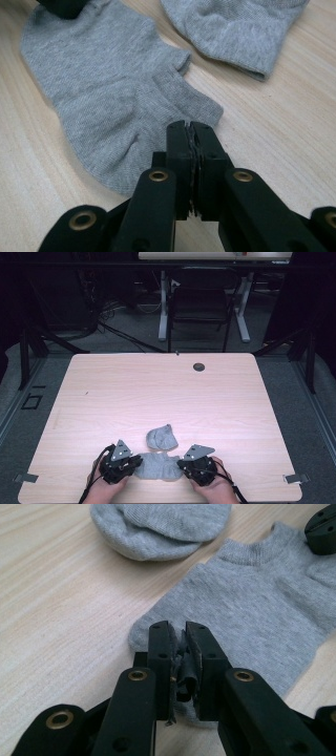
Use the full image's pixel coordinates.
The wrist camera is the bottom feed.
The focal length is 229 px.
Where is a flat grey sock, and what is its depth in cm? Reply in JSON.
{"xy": [260, 609], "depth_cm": 12.7}
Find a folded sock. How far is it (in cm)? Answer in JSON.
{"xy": [161, 528], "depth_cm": 13.9}
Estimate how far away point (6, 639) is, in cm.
11.7
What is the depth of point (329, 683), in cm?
11.5
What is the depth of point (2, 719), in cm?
10.0
